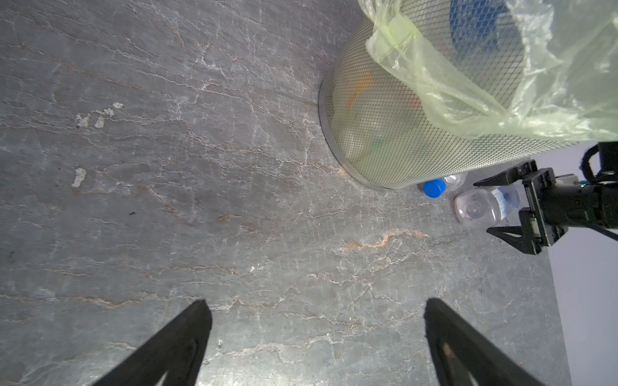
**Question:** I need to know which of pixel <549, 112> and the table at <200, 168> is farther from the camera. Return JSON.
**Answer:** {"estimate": "table at <200, 168>"}

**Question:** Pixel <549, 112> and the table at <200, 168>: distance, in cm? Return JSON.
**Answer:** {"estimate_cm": 27.2}

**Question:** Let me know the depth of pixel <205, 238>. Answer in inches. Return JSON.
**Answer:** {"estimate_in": 8.3}

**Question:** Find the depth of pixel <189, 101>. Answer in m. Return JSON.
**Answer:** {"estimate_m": 0.233}

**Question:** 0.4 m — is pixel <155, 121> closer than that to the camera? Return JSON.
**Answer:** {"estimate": true}

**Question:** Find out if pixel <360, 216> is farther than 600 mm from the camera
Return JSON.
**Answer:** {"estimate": false}

